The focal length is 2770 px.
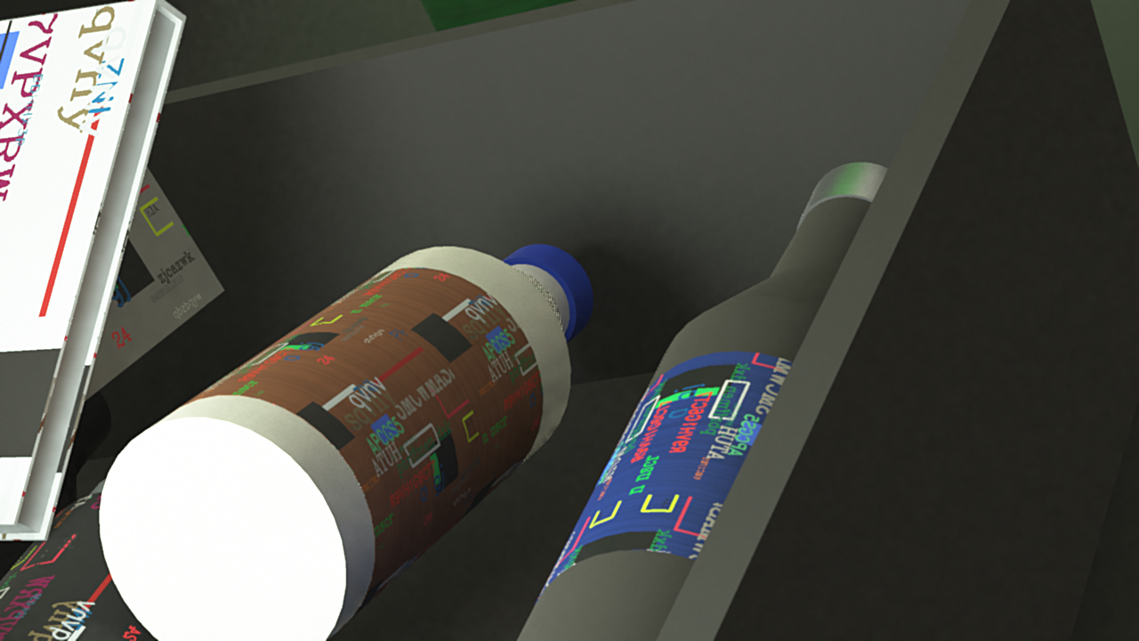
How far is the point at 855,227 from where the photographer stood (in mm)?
690

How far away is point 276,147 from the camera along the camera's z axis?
0.844m

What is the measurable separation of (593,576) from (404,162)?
11.78 inches

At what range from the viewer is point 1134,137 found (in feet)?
2.886

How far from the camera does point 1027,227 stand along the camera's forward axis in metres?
0.661

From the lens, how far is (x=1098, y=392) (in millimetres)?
696

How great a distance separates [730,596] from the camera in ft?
1.540

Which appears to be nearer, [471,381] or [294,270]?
[471,381]

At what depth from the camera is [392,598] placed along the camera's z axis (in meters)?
0.768

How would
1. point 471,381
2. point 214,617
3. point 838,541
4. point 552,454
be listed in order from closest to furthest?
point 838,541 < point 214,617 < point 471,381 < point 552,454

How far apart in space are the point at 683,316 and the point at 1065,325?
17.3 centimetres

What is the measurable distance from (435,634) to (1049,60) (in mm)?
221

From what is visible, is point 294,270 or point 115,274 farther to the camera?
point 294,270

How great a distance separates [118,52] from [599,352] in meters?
0.188

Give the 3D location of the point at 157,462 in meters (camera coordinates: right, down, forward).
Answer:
(-0.094, 0.032, 0.632)

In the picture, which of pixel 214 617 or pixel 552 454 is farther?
pixel 552 454

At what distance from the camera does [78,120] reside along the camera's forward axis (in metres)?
0.729

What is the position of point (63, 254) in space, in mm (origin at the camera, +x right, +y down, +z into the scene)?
(-130, -17, 711)

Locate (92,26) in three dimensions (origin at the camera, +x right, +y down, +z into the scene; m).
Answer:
(-0.128, -0.079, 0.742)

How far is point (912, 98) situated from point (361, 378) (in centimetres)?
19.7

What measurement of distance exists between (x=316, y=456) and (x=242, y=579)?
0.115ft

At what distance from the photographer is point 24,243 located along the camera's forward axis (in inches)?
28.39

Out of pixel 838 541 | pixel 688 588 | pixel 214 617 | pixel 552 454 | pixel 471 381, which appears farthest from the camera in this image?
pixel 552 454
